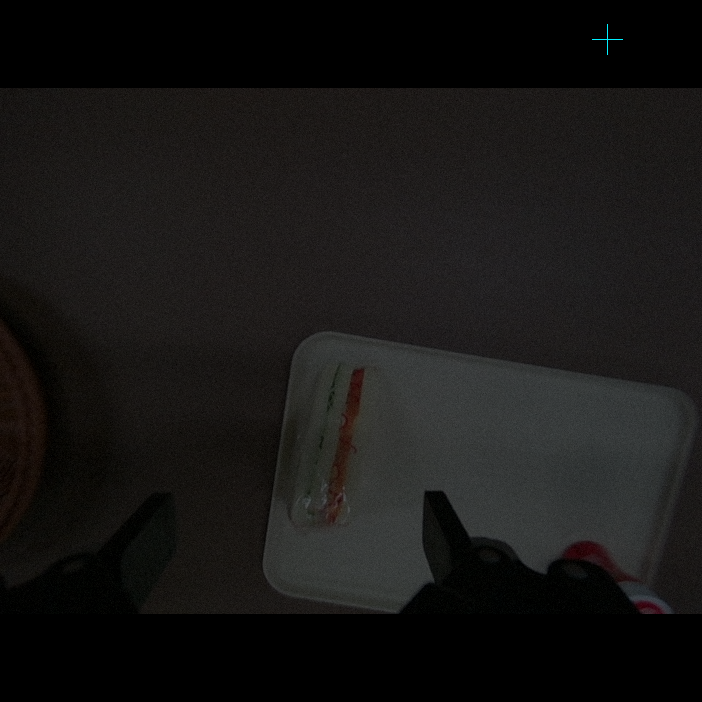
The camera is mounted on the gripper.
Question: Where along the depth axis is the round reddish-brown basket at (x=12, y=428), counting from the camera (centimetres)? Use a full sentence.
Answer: From the lens, the round reddish-brown basket at (x=12, y=428) is about 38.0 cm away.

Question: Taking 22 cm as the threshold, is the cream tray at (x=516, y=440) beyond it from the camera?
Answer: Yes.

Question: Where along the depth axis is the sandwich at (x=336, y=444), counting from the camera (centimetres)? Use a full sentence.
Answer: The distance between the lens and the sandwich at (x=336, y=444) is 40.2 cm.

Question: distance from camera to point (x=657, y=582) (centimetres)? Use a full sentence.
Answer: From the viewpoint of this photo, point (x=657, y=582) is 42.3 cm away.

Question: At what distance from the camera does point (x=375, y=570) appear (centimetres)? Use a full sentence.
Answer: From where the picture was taken, point (x=375, y=570) is about 42.4 cm away.

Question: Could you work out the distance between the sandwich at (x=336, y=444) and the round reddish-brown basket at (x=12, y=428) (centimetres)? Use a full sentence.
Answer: The distance from the sandwich at (x=336, y=444) to the round reddish-brown basket at (x=12, y=428) is 29.1 cm.

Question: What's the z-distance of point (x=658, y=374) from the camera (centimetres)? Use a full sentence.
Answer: Point (x=658, y=374) sits 39.9 cm from the camera.

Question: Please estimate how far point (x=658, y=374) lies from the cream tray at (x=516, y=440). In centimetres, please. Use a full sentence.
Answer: As the crow flies, point (x=658, y=374) to the cream tray at (x=516, y=440) is 14.7 cm.

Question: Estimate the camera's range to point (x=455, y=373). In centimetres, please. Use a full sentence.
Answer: The camera sees point (x=455, y=373) at a depth of 40.0 cm.

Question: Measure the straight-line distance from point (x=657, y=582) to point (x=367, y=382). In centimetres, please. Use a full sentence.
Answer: Taking depth into account, point (x=657, y=582) and point (x=367, y=382) are 35.5 cm apart.

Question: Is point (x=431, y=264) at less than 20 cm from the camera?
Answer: No.

